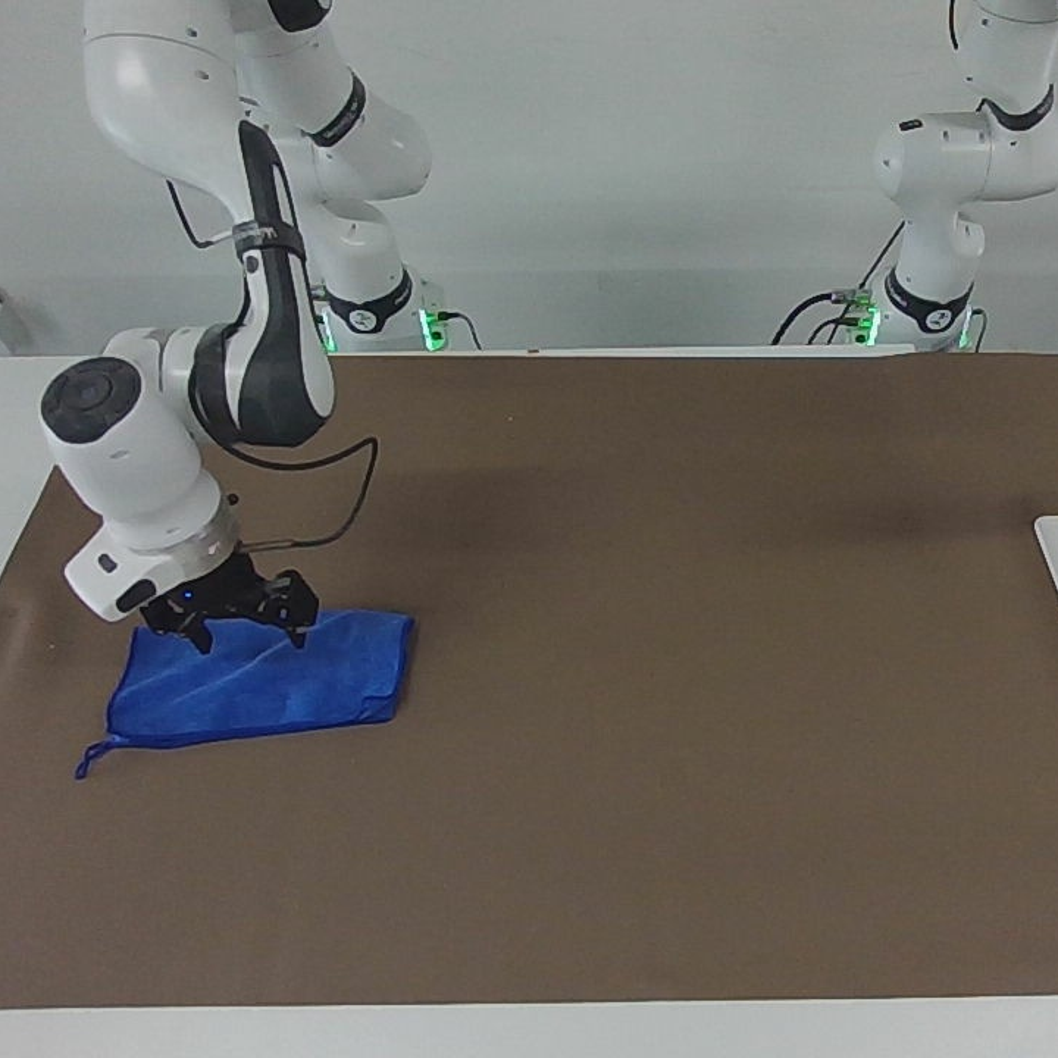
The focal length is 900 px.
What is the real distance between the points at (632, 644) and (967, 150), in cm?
73.0
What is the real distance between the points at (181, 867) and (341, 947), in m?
0.175
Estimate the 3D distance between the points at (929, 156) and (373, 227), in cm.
72.4
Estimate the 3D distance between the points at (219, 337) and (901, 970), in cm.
78.3
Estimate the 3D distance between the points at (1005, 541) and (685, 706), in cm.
44.0
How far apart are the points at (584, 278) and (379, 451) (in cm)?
90.5
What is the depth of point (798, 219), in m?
1.813
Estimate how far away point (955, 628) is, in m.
1.005
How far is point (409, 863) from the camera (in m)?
0.844
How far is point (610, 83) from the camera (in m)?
1.563
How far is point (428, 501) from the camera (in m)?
1.097
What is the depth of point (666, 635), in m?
0.993
